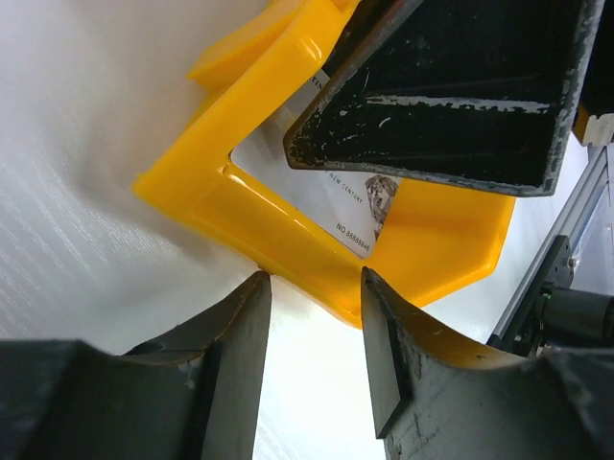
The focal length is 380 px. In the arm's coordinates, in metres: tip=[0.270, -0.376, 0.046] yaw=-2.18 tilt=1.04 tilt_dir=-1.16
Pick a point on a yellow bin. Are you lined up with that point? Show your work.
Yellow bin: pixel (442, 235)
Spot straight below the gripper: (314, 278)
Gap right in the picture: about 0.057 m
Gap up in the picture: about 0.016 m
Picture right, in the arm's axes = (cos(yaw), sin(yaw)) = (cos(-2.18), sin(-2.18)) = (-0.572, -0.820)
Picture up, in the arm's axes = (-sin(yaw), cos(yaw)) = (0.820, -0.572)
Move = gap right * picture right + gap up * picture up = 0.057 * (-0.572, -0.820) + 0.016 * (0.820, -0.572) = (-0.019, -0.056) m
New position = tip + move = (0.270, -0.376) + (-0.019, -0.056) = (0.251, -0.432) m
Distance to move = sqrt((-0.019)^2 + (-0.056)^2) = 0.059 m
Lined up (within 0.02 m)? 0.059 >= 0.02, so no
